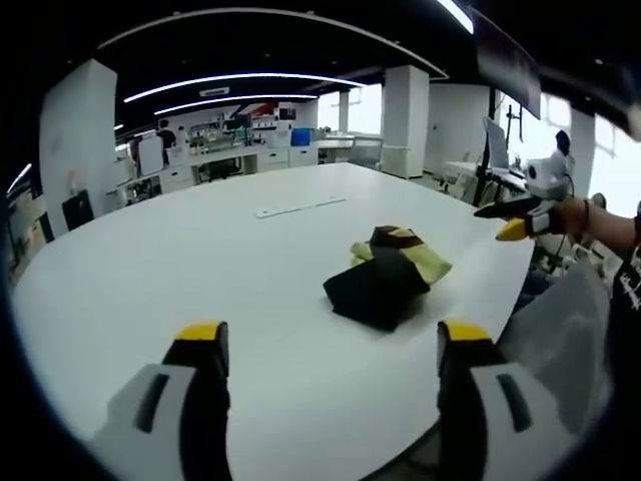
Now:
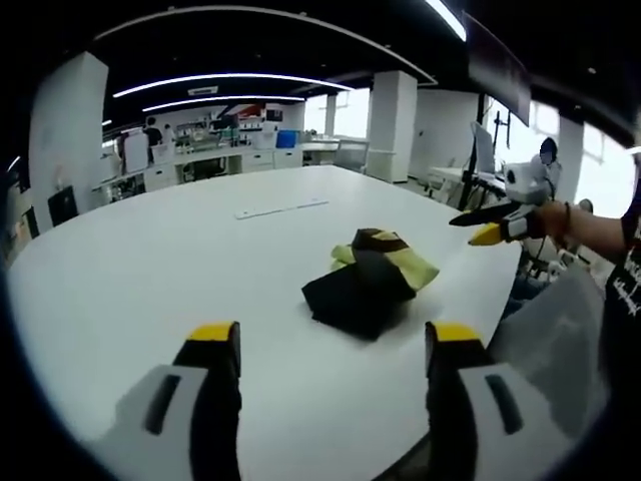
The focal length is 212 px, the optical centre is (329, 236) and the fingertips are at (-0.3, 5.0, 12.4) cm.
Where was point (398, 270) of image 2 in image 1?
[413, 265]
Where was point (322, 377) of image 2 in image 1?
[341, 367]
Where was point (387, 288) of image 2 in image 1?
[402, 283]
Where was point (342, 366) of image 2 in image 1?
[358, 358]
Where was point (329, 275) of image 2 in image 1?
[348, 270]
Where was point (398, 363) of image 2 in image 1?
[413, 354]
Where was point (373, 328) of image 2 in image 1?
[390, 320]
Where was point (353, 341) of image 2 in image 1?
[371, 332]
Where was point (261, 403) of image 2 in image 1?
[273, 396]
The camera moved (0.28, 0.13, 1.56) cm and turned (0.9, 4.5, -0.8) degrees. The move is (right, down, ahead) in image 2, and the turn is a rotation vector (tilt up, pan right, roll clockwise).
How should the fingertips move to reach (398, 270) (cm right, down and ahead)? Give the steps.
In image 1: (413, 265)
Lens distortion: small
Corrected for the turn = (413, 265) rotated by (-0.9, -4.5, 0.8) degrees = (394, 269)
Parallax in x = 394 - 398 = -4 px, too small to triangulate
Depth ~ 25.7 cm
Right of the camera ~ 8.7 cm
Down from the camera ~ 4.3 cm
Offset = (right, down, depth) - fingertips = (8.7, 4.3, 25.7) - (-0.3, 5.0, 12.4) = (9.0, -0.7, 13.3) cm
Between the fingers? no
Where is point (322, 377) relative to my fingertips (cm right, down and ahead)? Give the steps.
In image 1: (341, 367)
Lens distortion: too large to triangulate
Depth ~ 18.9 cm
Right of the camera ~ -0.8 cm
Down from the camera ~ 15.0 cm
Offset = (right, down, depth) - fingertips = (-0.8, 15.0, 18.9) - (-0.3, 5.0, 12.4) = (-0.5, 10.0, 6.5) cm
Between the fingers? no
